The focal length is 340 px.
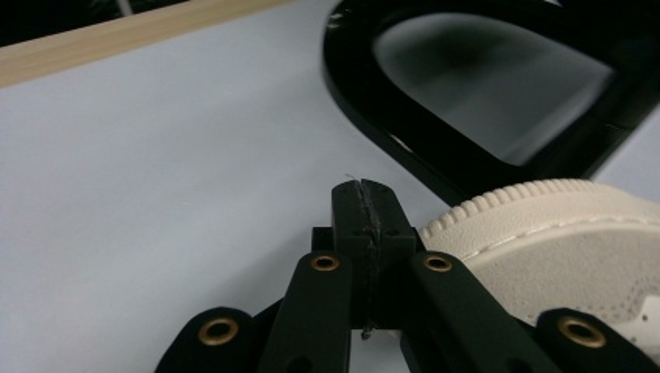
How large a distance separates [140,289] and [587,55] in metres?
0.37

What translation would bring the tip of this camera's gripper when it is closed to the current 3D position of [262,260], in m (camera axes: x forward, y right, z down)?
(0.048, -0.042, 0.028)

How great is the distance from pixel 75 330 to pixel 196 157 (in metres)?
0.10

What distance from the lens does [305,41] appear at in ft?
0.91

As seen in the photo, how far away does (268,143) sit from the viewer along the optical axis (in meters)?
0.21

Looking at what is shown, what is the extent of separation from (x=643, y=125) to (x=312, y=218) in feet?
0.81

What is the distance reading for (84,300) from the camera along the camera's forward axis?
145 mm

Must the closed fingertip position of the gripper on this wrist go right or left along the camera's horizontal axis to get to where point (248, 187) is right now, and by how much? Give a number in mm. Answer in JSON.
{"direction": "left", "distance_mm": 55}

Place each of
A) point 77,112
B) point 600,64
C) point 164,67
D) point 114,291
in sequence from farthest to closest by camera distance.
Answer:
point 600,64 > point 164,67 > point 77,112 > point 114,291

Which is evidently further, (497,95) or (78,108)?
(497,95)

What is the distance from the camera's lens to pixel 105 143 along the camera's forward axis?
0.20m

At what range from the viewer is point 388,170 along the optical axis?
19.8 cm

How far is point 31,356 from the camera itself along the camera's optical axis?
0.13 metres

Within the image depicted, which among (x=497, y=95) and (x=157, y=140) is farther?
(x=497, y=95)

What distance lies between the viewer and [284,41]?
27.4 centimetres

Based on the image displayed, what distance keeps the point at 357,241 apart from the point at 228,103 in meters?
0.18

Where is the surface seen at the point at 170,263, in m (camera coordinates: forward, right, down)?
(0.158, -0.075, 0.036)

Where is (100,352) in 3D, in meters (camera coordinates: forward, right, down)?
(0.134, -0.092, 0.066)

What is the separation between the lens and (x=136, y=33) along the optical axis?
26.6 centimetres

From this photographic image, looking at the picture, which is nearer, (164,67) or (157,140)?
(157,140)

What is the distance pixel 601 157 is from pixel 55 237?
0.30m

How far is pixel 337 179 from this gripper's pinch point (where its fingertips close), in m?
0.08

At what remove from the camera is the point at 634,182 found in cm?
20.6

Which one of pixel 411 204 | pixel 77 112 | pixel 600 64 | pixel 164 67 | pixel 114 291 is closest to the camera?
pixel 114 291

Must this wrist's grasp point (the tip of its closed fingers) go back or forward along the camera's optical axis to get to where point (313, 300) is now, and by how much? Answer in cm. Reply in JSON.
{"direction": "back", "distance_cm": 5.2}

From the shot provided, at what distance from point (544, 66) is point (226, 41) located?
26.0cm

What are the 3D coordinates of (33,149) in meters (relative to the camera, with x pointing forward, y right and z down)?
(0.192, -0.170, -0.021)
